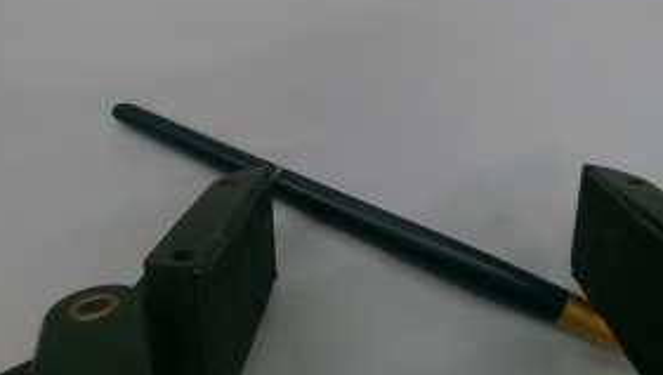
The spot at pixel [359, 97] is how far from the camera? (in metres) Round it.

About 0.13m.

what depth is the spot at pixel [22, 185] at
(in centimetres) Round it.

About 12cm.

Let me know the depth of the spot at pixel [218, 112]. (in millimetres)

About 129mm.

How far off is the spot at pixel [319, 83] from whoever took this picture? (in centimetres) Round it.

About 13cm.

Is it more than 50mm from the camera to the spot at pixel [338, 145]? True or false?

True.

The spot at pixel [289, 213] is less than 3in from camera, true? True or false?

False.

